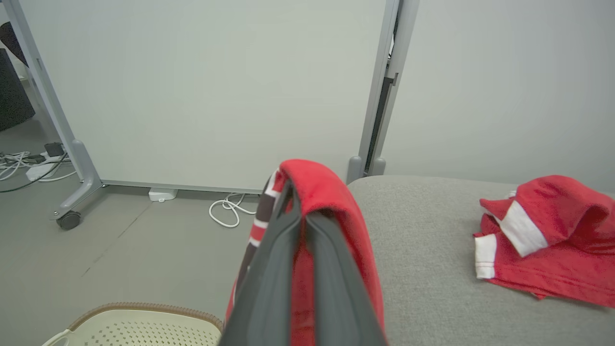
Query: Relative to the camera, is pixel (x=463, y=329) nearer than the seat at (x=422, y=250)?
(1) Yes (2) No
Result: (1) Yes
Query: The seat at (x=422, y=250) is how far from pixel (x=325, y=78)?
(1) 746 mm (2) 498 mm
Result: (2) 498 mm
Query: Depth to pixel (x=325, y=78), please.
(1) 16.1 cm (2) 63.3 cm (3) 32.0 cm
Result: (2) 63.3 cm
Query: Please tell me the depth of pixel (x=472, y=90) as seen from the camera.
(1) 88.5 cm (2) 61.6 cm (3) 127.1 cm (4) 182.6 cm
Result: (2) 61.6 cm
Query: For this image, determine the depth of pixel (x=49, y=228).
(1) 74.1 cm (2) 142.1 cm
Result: (1) 74.1 cm
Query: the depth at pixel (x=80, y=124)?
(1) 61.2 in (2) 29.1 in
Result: (2) 29.1 in
